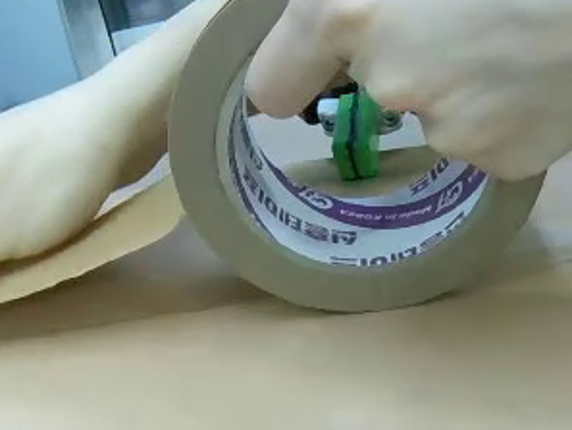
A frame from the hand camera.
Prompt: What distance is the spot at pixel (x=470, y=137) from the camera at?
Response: 17.0 cm or so.

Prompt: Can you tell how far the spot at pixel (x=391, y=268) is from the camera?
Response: 22.5 cm or so.

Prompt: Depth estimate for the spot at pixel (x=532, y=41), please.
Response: Its depth is about 14.9 cm.

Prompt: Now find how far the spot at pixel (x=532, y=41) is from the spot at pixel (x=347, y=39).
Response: My estimate is 4.6 cm.

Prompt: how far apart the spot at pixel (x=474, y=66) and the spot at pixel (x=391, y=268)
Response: Approximately 8.6 cm.

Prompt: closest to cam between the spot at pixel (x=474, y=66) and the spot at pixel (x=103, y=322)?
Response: The spot at pixel (x=474, y=66), by the look of it.

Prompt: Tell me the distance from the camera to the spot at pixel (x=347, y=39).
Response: I'd estimate 17.0 cm.

